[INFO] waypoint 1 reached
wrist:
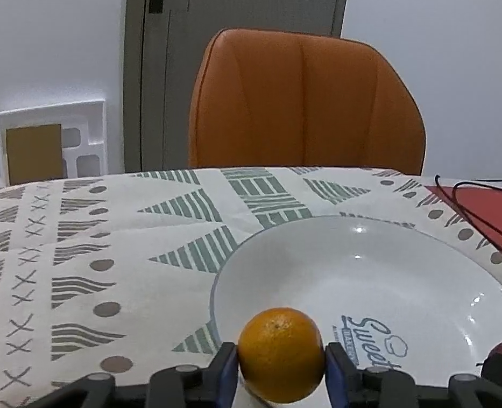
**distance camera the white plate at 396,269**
about 28.8 centimeters

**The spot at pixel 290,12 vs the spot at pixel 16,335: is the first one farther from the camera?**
yes

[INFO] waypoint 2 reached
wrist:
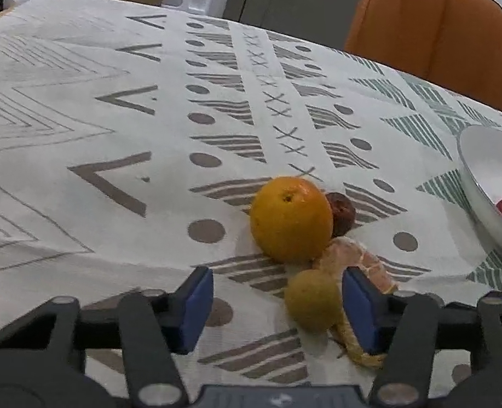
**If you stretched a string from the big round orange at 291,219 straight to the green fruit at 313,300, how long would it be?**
about 3.9 centimeters

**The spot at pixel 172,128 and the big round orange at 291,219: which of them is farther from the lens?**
the spot at pixel 172,128

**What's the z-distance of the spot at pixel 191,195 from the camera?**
about 21.6 centimeters

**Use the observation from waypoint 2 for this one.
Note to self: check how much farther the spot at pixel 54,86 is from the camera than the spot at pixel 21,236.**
about 9.2 centimeters

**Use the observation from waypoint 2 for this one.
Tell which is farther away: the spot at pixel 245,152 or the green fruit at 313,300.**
the spot at pixel 245,152

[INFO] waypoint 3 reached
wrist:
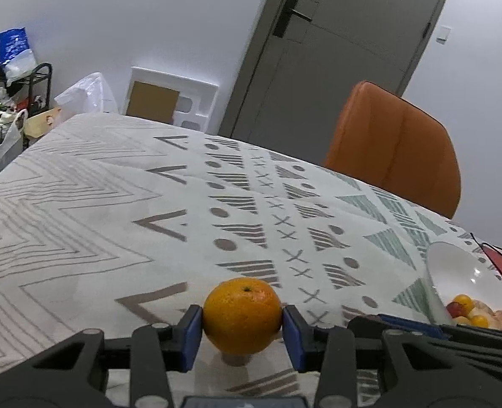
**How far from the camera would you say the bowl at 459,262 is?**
about 33.3 centimeters

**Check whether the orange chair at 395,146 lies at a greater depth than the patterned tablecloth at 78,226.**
yes

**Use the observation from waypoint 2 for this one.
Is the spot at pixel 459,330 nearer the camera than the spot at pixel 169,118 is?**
yes

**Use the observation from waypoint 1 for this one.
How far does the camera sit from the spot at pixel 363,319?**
about 25.6 centimeters

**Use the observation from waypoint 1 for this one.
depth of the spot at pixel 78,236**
about 32.0 centimeters

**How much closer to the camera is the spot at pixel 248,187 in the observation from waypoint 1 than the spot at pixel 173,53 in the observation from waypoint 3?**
99.6 centimeters

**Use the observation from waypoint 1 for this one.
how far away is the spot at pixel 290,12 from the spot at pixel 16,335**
about 161.5 centimeters

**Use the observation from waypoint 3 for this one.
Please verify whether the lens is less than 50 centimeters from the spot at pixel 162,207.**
yes

